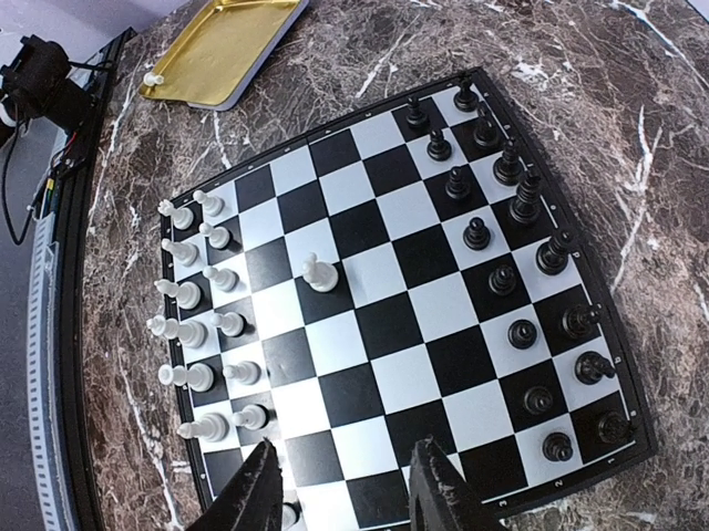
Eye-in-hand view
In the comparison between the black chessmen near (476,235) and the white pawn near (213,205), the closer to the camera is the black chessmen.
The real-world width of the white chessman near (321,276) is close to 2.2 centimetres.
